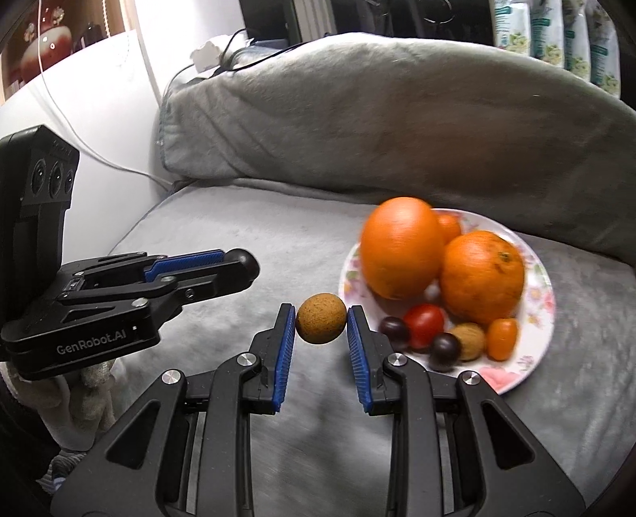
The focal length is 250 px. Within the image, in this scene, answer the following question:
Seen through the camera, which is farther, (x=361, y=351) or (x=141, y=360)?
(x=141, y=360)

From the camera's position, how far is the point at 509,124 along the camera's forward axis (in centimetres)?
15.5

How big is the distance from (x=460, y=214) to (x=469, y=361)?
143mm

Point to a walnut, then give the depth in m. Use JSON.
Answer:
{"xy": [471, 340], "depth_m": 0.137}

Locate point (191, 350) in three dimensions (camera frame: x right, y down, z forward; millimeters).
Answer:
(-118, 86, 200)

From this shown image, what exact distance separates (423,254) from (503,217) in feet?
0.549

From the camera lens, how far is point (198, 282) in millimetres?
119

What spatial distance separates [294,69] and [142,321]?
273 millimetres

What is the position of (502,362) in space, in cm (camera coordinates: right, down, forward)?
(12.5, 7.2, 12.4)

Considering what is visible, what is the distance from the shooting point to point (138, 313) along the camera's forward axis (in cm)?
7.6

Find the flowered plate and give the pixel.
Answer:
(537,285)

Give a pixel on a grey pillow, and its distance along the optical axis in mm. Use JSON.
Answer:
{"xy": [398, 115], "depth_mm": 203}

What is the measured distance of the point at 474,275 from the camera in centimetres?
14.0

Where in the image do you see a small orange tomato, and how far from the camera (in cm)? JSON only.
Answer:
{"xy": [502, 338], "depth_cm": 12.4}

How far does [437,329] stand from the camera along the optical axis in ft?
0.495

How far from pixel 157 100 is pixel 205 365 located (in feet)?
1.654

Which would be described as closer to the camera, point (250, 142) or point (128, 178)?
point (250, 142)

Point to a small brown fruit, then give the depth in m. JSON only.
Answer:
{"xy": [322, 323], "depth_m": 0.117}

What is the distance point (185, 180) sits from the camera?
43.0 centimetres

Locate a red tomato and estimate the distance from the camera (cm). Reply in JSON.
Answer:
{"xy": [424, 324], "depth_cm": 15.3}

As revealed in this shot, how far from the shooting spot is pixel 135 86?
29.8 centimetres

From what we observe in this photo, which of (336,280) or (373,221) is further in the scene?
(336,280)

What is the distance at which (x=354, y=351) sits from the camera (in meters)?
0.097
